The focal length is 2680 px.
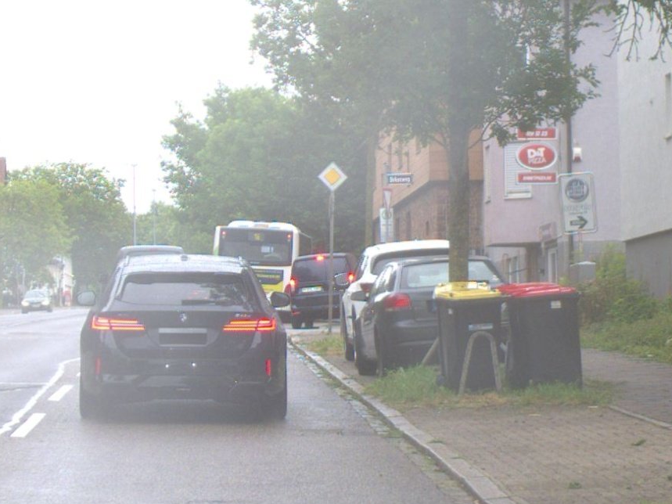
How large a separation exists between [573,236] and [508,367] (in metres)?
37.9

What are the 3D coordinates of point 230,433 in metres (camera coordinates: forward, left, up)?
(23.30, 0.92, -1.56)

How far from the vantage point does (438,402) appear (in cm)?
2590

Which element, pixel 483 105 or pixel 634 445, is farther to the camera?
pixel 483 105

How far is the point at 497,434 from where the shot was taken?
22.2m

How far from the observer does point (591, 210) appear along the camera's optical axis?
5447cm

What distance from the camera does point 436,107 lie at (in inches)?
1104

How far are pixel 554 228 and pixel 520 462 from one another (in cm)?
4747

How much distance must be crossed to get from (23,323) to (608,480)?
7.33 metres

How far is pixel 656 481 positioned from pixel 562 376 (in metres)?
9.17

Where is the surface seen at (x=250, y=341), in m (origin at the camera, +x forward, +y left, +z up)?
(23.34, 0.74, -0.77)

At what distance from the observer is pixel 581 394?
2578cm

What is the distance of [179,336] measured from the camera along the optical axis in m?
23.2

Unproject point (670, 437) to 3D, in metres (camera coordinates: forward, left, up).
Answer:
(21.09, -2.61, -1.45)

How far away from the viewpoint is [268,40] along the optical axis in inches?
1995

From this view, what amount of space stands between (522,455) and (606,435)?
1.64 metres

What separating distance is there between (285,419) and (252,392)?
1.64 feet

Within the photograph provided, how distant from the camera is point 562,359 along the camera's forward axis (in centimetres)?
2652

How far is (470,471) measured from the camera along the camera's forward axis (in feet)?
61.7
